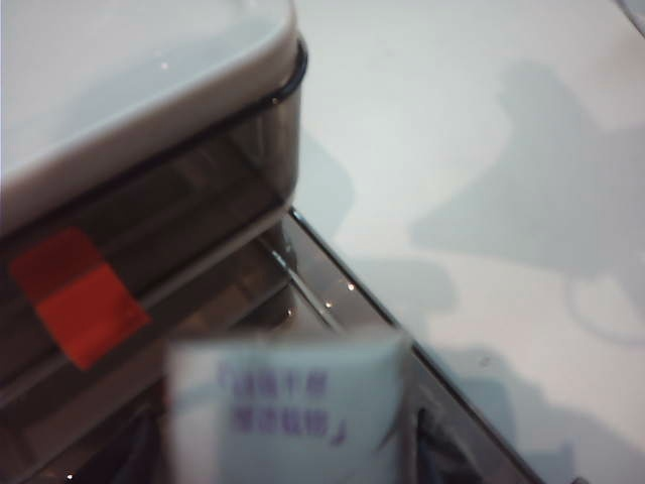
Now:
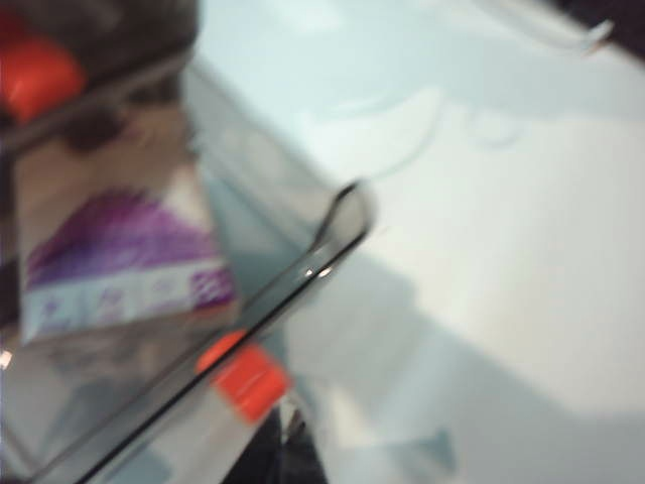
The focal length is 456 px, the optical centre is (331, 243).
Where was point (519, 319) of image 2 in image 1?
out of view
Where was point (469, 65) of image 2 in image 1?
[620, 155]
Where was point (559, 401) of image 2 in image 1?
out of view
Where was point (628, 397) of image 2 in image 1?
out of view
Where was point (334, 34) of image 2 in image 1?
[452, 119]
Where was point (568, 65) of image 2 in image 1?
out of view
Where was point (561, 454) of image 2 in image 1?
out of view
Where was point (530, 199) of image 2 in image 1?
out of view
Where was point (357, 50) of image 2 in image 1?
[477, 138]
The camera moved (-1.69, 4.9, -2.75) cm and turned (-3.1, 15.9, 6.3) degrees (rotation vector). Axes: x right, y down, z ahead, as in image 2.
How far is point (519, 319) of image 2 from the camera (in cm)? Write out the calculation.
In image 1: out of view, so can't triangulate
Estimated depth ≈ 25.2 cm
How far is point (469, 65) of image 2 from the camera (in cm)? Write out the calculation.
In image 1: (620, 155)
Lens distortion: small
With the camera's turn undone = (620, 155) rotated by (3.1, -15.9, -6.3) degrees = (457, 119)
Shift in y = 119 - 65 = 54 px
Pixels from centre = 119 - 243 = -124 px
Depth = (focal length × move down - pixels from centre × move ahead) / shift = (456 × 4.9 - (-124) × (-2.75)) / 54 = (2234.4 - 341) / 54 = 1893.4 / 54 = 35.1 cm
